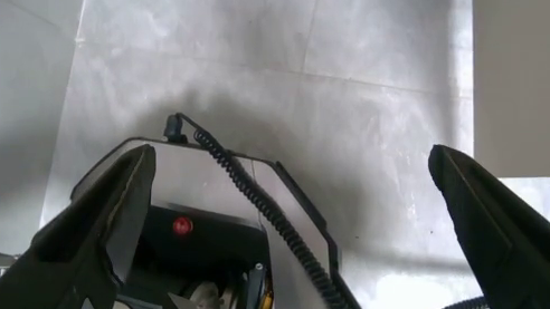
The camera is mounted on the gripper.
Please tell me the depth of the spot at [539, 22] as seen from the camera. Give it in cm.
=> approximately 37.2 centimeters
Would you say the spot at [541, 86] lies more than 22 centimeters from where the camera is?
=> yep
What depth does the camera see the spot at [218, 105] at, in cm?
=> approximately 77.0 centimeters
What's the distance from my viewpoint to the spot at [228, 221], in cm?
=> approximately 50.8 centimeters
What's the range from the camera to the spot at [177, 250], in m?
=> approximately 0.527 meters
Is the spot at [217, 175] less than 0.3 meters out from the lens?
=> nope
